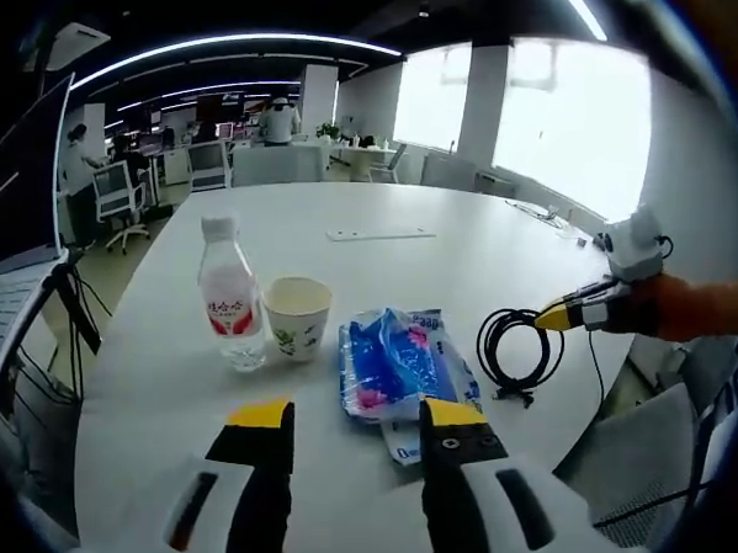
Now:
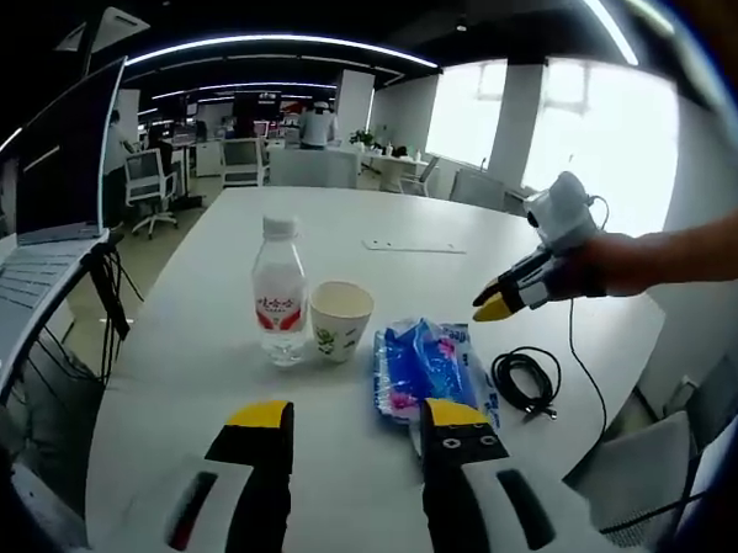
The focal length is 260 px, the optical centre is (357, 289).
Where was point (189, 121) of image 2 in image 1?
[154, 130]
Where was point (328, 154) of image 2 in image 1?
[292, 150]
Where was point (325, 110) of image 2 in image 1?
[285, 106]
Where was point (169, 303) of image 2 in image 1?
[135, 317]
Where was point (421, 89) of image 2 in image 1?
[386, 78]
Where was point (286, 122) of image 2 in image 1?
[252, 122]
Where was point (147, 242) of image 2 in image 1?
[121, 256]
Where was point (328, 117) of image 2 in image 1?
[289, 113]
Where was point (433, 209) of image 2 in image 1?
[400, 195]
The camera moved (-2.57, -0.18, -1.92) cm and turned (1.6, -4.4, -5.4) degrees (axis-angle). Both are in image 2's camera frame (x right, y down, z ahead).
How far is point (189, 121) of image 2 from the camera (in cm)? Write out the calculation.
In image 1: (154, 130)
Lens distortion: too large to triangulate
Depth by eye: about 227.9 cm
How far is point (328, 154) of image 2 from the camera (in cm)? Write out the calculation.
In image 1: (292, 150)
Lens distortion: too large to triangulate
Depth by eye: about 112.3 cm
